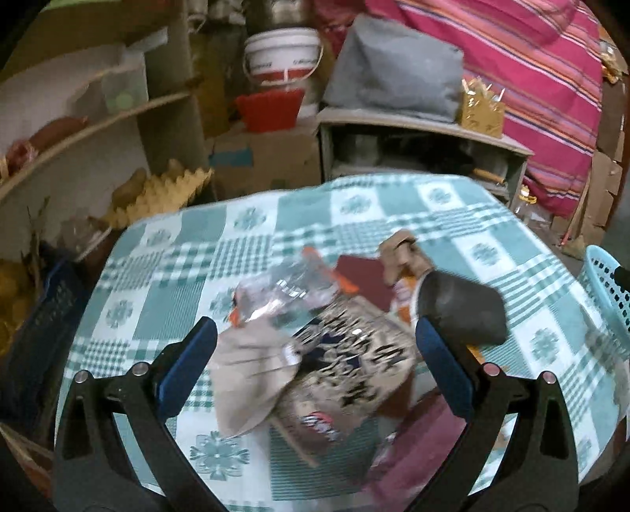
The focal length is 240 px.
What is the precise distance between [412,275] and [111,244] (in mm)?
551

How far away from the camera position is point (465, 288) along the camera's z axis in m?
0.156

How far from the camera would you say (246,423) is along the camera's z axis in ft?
0.443

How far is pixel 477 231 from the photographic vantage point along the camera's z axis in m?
0.306

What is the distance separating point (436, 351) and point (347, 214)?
28.3 cm

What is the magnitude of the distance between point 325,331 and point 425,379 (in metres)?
0.095

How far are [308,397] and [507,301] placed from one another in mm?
236

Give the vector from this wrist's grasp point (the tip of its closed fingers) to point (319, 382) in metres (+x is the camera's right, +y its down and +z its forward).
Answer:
(0.003, 0.056, 0.021)

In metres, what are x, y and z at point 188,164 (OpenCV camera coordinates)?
(-0.402, -0.278, 0.666)

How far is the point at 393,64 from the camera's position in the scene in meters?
0.583

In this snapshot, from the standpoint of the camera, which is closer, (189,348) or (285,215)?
(189,348)

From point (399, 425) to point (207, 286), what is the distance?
238 millimetres

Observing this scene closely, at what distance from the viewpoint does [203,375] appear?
0.176 m

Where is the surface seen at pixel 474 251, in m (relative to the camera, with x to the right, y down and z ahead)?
(0.213, 0.001, 0.275)

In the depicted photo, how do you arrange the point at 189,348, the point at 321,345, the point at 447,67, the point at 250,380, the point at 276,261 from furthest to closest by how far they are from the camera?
1. the point at 447,67
2. the point at 276,261
3. the point at 321,345
4. the point at 250,380
5. the point at 189,348

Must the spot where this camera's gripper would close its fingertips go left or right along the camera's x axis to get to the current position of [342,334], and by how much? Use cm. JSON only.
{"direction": "right", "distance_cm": 2.2}

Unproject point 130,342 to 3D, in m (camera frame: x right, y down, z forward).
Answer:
(-0.202, 0.100, 0.194)

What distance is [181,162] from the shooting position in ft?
2.184

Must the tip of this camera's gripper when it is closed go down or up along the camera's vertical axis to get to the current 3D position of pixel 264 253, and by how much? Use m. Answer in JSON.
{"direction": "up", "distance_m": 0.032}

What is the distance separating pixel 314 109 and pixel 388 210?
0.693 meters

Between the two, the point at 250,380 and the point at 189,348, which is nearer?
the point at 189,348

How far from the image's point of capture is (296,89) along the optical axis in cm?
62.2

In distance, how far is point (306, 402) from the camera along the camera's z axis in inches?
5.47

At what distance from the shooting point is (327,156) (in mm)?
755

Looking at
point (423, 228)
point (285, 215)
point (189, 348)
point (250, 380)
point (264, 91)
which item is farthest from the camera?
point (264, 91)

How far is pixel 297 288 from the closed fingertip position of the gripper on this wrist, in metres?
0.084

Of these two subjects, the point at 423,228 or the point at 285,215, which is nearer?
the point at 423,228
